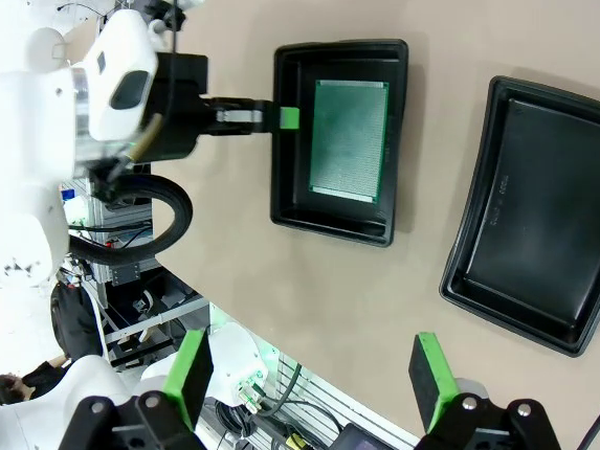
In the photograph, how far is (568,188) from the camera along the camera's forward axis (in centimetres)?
24.2

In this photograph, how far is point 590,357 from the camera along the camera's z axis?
241mm

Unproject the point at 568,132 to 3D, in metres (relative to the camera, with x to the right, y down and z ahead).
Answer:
(0.209, -0.074, 0.233)

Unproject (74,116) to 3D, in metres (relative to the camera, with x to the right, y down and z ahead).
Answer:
(-0.150, -0.073, 0.211)

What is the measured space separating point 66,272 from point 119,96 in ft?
6.255

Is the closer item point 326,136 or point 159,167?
point 326,136

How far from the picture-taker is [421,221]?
340 mm

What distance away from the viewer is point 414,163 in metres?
0.334

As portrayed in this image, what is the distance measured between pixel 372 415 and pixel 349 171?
1.549ft

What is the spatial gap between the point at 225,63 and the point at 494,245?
41.2 cm

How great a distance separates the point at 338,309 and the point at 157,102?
301 millimetres

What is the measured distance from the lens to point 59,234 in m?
0.246

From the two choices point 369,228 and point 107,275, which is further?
point 107,275

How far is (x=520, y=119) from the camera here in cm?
25.8

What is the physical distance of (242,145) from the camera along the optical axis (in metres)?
0.491

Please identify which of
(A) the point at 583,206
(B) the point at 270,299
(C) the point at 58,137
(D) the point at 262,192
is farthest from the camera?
(B) the point at 270,299

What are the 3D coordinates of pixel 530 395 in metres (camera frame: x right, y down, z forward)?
(0.220, 0.161, 0.284)

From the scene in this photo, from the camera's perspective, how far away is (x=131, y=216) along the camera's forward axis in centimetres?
164.2

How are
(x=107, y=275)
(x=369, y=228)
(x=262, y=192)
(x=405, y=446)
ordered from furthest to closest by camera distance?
(x=107, y=275), (x=405, y=446), (x=262, y=192), (x=369, y=228)

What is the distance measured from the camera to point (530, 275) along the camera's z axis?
0.903ft

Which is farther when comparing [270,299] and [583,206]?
[270,299]

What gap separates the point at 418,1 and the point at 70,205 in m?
1.639

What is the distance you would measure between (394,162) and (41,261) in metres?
0.299
